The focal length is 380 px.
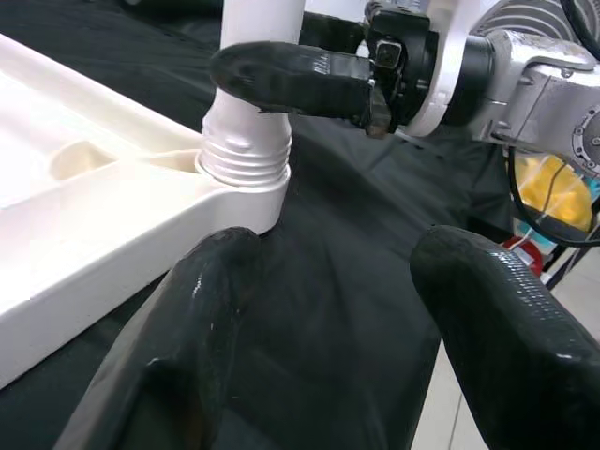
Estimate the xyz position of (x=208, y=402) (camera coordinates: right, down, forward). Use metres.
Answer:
(-0.016, 0.029, 0.063)

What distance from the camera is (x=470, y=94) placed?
17.9 cm

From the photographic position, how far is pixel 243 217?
7.48 inches

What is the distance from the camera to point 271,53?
0.15m

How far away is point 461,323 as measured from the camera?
0.07 meters

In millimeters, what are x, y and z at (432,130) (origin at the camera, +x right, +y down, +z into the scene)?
(63, -48, 187)

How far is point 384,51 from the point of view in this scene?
163 mm

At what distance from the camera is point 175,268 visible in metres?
0.08

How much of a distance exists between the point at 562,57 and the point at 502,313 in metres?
0.17

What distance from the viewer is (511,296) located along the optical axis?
6.4 centimetres

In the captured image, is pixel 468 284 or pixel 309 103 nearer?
pixel 468 284

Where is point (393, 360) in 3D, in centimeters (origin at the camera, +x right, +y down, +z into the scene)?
(3.9, 5.9, 16.9)

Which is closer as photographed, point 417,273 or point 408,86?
point 417,273

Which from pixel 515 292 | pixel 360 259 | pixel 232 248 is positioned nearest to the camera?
pixel 515 292

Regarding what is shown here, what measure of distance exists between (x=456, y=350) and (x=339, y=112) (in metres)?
0.11

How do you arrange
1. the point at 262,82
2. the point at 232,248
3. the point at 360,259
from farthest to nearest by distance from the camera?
the point at 360,259, the point at 262,82, the point at 232,248

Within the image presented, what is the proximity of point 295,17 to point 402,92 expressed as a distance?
0.193 feet

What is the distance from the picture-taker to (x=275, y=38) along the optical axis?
16.7cm

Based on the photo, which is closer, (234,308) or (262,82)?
(234,308)

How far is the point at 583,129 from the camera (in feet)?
0.59

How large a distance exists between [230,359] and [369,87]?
126mm

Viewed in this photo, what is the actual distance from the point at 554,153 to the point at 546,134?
11 mm
